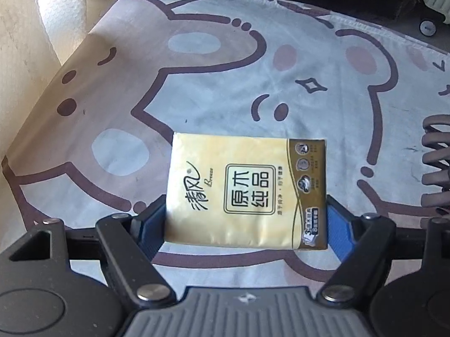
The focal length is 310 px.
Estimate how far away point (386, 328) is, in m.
0.05
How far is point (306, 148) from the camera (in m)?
0.14
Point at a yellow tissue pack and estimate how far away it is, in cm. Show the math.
Location: (243, 192)
Opposite edges: (167, 188), (325, 195)
Size in pixels = sqrt((325 - 167)^2 + (195 - 188)^2) = 158 px
True size ≈ 6.8 cm
Distance = focal length * true size / size in pixels = 310 * 6.8 / 158 = 13.3 cm
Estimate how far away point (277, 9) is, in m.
0.43
